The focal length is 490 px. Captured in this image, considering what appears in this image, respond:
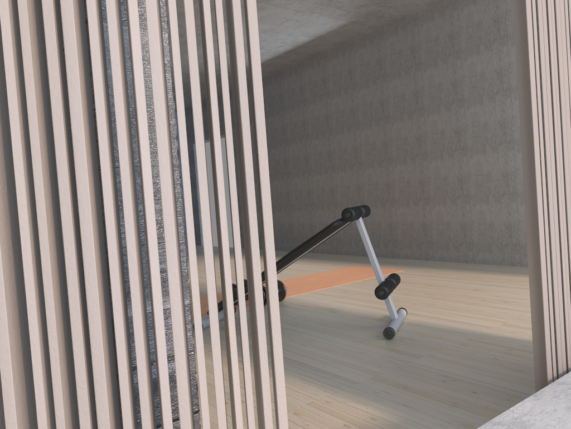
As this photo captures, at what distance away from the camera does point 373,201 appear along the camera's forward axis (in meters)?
6.22

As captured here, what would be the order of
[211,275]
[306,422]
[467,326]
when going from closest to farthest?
[211,275] < [306,422] < [467,326]

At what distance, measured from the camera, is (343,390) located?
210cm

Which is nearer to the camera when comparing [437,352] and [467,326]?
[437,352]

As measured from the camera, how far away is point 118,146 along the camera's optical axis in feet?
2.25

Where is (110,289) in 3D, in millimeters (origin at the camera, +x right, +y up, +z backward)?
(-420, -180, -1185)

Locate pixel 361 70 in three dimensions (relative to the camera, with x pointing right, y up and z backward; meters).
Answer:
(0.96, 1.81, -6.21)

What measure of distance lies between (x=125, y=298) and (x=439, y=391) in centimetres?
166

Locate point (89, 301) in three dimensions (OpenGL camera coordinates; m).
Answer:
(-0.26, -0.12, -0.66)

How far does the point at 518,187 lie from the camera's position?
473cm

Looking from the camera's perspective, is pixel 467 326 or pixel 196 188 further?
pixel 196 188

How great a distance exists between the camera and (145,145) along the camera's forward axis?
706 mm

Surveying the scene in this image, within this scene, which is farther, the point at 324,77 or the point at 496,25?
the point at 324,77

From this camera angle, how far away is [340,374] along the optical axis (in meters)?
2.29

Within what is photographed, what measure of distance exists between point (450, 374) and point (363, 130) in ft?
14.6

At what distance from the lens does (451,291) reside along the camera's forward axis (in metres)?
3.89

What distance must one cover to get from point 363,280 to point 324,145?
2719 millimetres

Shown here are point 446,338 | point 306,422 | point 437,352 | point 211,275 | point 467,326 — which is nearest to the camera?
point 211,275

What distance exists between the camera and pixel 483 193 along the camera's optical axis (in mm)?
5029

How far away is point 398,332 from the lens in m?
2.89

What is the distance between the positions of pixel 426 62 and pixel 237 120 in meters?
5.11

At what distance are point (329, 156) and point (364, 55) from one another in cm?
139

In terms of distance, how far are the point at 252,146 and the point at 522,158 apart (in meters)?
6.99
